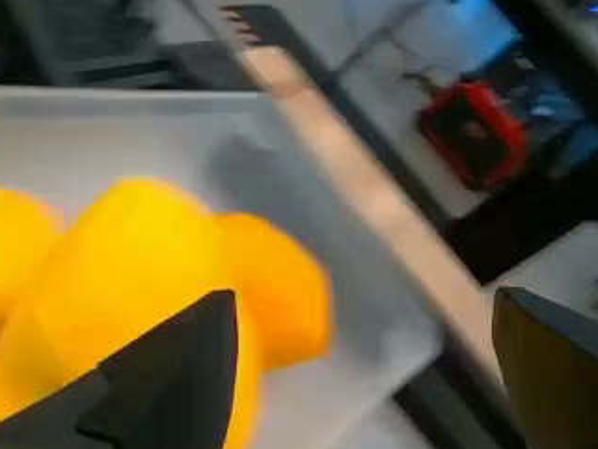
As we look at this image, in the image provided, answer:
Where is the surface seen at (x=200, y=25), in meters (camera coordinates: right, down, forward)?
(-0.364, -0.735, 2.218)

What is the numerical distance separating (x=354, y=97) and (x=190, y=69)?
2.57 metres

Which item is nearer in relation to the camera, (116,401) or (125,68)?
(116,401)

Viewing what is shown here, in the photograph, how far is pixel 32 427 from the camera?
6.1 cm

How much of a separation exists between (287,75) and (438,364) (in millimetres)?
250

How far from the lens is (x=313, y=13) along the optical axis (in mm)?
3001

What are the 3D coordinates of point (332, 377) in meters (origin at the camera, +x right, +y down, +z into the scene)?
(0.013, 0.061, 0.242)

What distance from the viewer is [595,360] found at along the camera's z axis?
74 millimetres

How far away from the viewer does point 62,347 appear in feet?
0.44

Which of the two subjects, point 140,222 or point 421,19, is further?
point 421,19

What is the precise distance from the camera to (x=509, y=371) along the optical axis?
10.0 centimetres

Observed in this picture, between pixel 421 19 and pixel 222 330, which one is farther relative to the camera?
pixel 421 19

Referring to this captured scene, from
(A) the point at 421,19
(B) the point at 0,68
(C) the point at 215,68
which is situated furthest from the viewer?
(A) the point at 421,19

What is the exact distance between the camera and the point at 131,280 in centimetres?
14.3

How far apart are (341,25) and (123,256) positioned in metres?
3.24

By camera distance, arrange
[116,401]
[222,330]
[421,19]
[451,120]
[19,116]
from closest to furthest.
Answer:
[116,401], [222,330], [19,116], [451,120], [421,19]

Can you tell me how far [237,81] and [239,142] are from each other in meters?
0.07

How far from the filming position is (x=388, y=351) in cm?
23.5

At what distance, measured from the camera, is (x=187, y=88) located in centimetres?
31.4

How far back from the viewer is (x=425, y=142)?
301.4 cm

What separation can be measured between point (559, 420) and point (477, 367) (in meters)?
0.26

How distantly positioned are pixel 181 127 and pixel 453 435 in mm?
196

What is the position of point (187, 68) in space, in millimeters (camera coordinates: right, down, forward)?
(-58, -82, 314)
